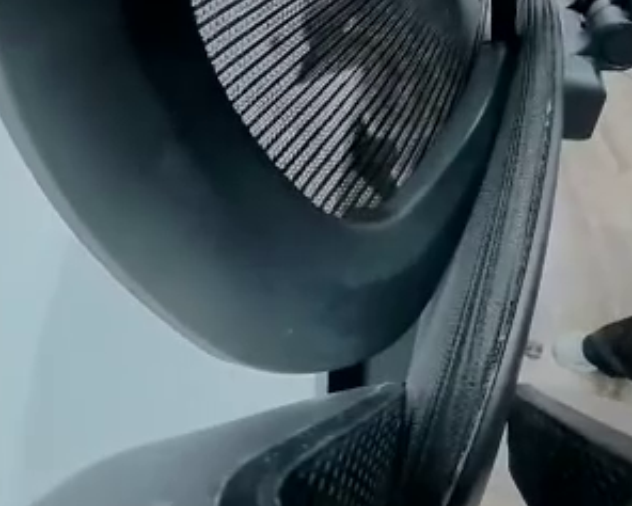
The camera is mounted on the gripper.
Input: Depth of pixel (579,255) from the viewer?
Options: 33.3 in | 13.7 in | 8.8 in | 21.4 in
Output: 33.3 in
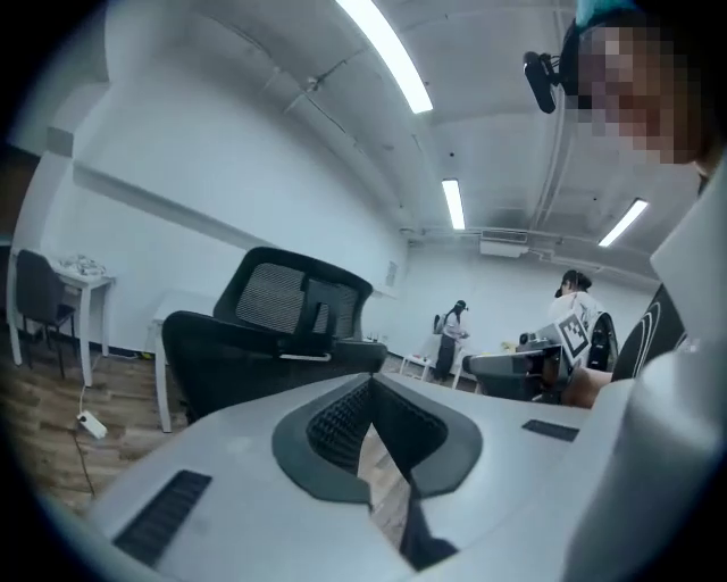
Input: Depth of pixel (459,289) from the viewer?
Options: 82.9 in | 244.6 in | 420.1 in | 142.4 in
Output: 142.4 in
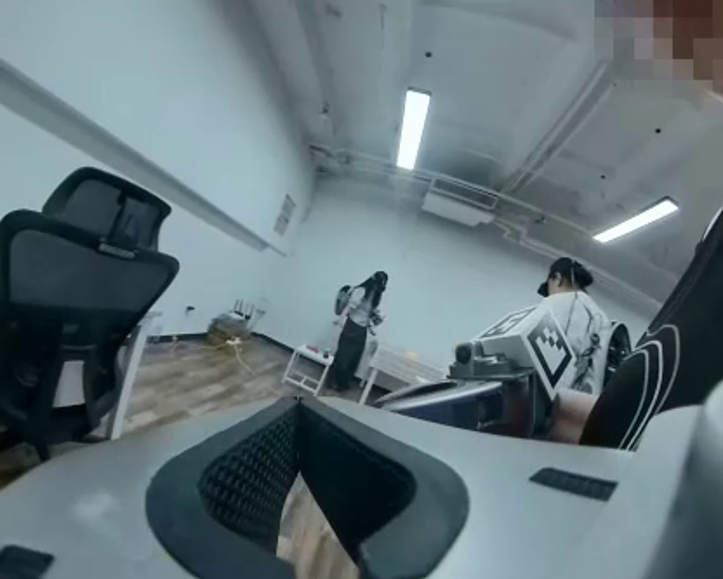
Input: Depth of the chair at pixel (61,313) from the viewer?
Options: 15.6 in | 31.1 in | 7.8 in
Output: 15.6 in
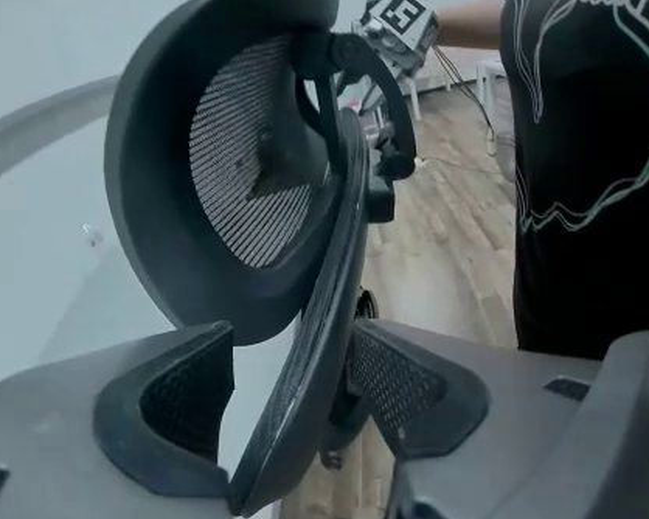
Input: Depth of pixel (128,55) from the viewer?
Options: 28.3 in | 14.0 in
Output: 28.3 in
